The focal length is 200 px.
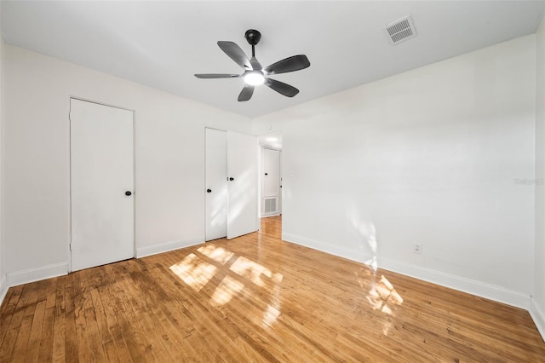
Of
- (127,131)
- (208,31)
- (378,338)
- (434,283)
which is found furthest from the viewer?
(127,131)

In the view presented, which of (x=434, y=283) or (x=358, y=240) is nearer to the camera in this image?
(x=434, y=283)

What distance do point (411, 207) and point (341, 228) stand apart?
1006mm

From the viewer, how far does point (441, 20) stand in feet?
5.74

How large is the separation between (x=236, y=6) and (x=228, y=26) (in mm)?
231

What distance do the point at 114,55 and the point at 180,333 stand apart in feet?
9.65

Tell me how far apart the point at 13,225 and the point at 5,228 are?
0.19ft

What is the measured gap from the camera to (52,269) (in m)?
2.35

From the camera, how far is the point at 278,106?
3.81 m

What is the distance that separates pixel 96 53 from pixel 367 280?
13.5 ft

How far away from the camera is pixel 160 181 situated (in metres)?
3.22

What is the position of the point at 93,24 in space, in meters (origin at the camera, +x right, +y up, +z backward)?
(-1.64, 1.43, -1.81)

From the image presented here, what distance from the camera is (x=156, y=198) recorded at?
3.18 metres

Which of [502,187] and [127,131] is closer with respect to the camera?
[502,187]

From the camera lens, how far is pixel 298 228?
3736 millimetres

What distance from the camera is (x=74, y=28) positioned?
188cm

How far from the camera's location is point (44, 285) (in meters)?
2.20

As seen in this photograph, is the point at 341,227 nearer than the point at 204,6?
No

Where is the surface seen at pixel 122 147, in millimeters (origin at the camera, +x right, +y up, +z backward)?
(-2167, 485, -2867)

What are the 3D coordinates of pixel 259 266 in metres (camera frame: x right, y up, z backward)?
(-0.18, -1.17, -2.75)

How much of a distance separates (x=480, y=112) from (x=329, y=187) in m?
1.92

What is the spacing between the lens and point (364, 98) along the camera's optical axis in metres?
2.92

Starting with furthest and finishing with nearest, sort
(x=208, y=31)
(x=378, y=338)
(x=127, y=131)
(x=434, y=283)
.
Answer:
(x=127, y=131) → (x=434, y=283) → (x=208, y=31) → (x=378, y=338)
